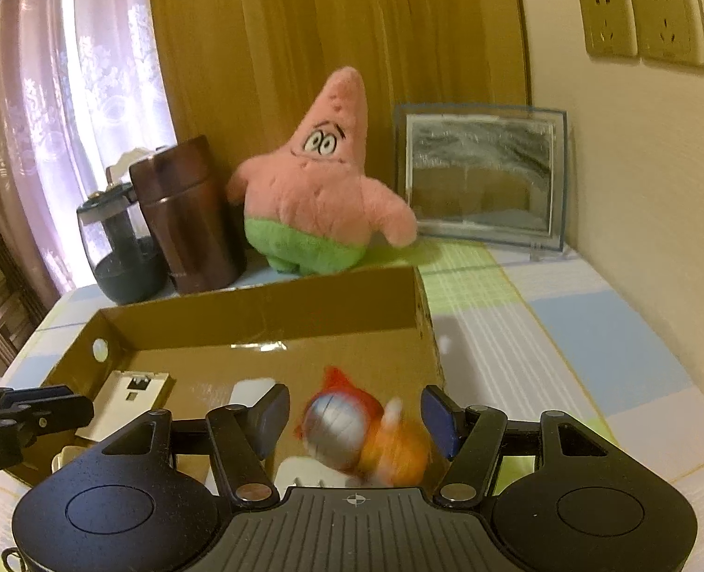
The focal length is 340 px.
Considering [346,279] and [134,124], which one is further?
[134,124]

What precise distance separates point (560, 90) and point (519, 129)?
9.2cm

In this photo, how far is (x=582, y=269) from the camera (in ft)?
1.13

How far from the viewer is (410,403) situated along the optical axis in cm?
24.3

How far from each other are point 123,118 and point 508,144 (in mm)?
1409

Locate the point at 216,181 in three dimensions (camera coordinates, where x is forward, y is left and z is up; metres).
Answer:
(0.402, 0.169, 0.133)

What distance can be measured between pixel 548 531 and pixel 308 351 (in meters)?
0.28

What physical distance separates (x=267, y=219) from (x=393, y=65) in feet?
0.85

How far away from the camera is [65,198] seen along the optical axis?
3.854 feet

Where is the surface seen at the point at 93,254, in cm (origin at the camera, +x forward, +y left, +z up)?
(40.5, 37.4, 5.2)

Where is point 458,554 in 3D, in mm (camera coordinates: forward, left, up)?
(39, -16, -40)

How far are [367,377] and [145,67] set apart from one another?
140.1cm

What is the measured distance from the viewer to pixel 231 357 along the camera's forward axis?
1.019 feet

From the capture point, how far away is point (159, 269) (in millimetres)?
447

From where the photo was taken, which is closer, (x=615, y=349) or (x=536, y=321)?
(x=615, y=349)

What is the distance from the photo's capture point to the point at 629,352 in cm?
23.3

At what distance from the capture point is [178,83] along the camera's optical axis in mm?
376

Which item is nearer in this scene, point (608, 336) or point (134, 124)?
point (608, 336)

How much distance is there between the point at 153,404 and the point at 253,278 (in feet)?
0.72

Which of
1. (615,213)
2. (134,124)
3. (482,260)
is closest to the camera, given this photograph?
(615,213)

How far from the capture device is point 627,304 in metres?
0.28

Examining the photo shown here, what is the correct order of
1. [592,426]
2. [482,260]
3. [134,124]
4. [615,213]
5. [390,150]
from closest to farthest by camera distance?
[592,426] < [615,213] < [482,260] < [390,150] < [134,124]

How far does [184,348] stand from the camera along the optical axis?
0.33 meters
